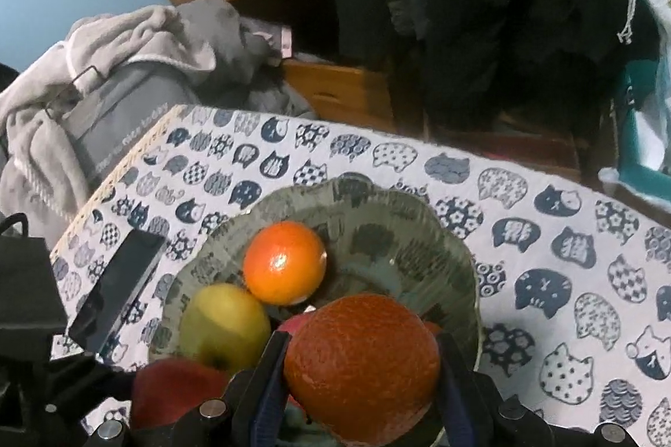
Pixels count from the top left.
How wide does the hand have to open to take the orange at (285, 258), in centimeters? Around 6.1 centimeters
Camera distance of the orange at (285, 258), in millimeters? Around 251 millimeters
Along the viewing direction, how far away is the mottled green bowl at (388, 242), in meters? Around 0.297 meters
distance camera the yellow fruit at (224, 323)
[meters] Around 0.232 meters
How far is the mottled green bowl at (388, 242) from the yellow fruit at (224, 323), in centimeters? Around 14.6 centimeters
